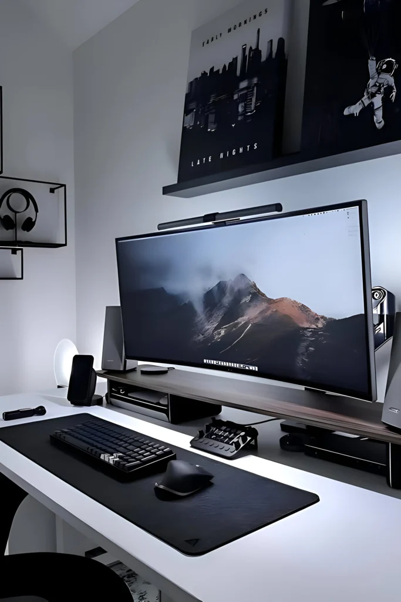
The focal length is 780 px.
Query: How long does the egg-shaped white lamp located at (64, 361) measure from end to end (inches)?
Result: 5.8 in.
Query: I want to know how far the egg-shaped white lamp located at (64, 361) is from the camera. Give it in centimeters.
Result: 239.1 cm.
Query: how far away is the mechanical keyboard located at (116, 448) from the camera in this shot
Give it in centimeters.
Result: 163.1 cm.
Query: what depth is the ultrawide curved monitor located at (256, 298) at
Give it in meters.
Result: 1.788 m.
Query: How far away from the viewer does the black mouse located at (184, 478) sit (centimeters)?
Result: 144.4 cm.
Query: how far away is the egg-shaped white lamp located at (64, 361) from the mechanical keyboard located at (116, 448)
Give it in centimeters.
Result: 80.7 cm.
